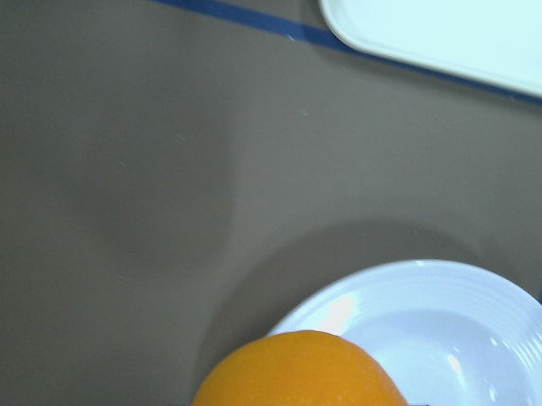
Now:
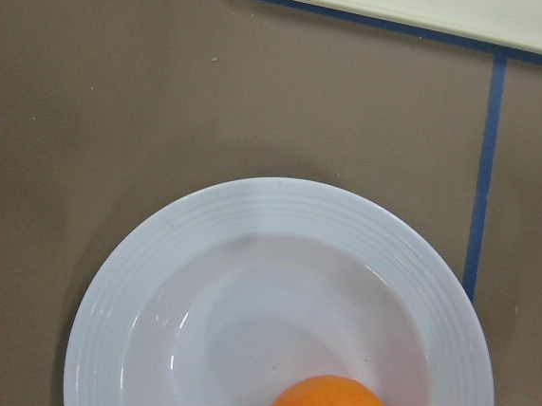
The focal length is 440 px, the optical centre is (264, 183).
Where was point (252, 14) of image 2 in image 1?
[345, 70]
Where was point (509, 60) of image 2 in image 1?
out of view
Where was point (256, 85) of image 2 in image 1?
[343, 143]
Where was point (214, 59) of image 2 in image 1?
[304, 114]
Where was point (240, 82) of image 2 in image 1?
[327, 138]
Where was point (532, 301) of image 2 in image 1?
out of view
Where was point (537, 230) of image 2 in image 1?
out of view
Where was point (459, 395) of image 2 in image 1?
out of view
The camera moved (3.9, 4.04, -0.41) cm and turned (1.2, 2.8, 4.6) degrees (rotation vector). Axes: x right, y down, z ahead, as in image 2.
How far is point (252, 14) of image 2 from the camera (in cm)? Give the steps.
Same point in image 1: (345, 70)
Lens distortion: small
Corrected for the turn = (345, 70) rotated by (-1.2, -2.8, -4.6) degrees = (314, 75)
Shift in x = 314 − 252 = 62 px
Pixels from centre = 314 − 264 = 50 px
Depth = (focal length × move right − pixels from centre × move ahead) / shift = (440 × 3.9 − 50 × (-0.41)) / 62 = (1716 − (-20.5)) / 62 = 1736.5 / 62 = 28.0 cm
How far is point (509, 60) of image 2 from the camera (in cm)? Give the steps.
Same point in image 1: out of view, so can't triangulate
Depth by eye ≈ 31.4 cm
